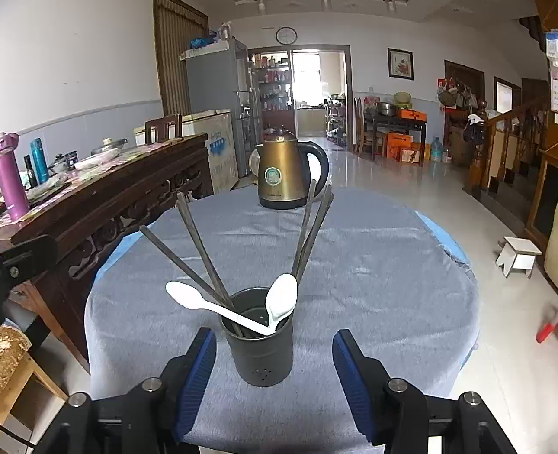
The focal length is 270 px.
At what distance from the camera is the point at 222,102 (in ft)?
9.492

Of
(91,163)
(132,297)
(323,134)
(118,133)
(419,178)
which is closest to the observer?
(132,297)

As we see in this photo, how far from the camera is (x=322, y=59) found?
13.607 feet

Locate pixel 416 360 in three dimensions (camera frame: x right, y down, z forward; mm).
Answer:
(197, 180, 303)

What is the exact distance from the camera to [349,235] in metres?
0.630

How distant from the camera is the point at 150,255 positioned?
59.4 cm

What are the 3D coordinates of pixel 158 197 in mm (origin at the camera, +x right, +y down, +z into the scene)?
(-394, -105, 814)

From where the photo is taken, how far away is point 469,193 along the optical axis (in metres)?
2.721

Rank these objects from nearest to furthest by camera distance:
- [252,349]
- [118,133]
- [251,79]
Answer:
[252,349]
[118,133]
[251,79]

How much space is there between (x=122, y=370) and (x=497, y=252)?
2.343m

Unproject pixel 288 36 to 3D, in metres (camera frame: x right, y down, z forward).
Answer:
(0.189, -3.436, 3.880)

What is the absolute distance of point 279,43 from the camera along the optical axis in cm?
397.3

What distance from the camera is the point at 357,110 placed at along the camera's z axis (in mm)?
4288

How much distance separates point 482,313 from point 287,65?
4.695m

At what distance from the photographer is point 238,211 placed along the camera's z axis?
0.796 metres

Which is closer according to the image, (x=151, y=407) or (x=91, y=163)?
(x=151, y=407)

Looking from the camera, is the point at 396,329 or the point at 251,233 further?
the point at 251,233

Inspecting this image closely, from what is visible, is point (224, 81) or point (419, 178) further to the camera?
point (419, 178)

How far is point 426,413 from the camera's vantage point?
0.198 ft

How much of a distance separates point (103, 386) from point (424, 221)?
833 millimetres

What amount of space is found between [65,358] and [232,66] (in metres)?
3.140

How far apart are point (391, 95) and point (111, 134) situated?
4.414m

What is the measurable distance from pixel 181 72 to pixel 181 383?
343.3 cm
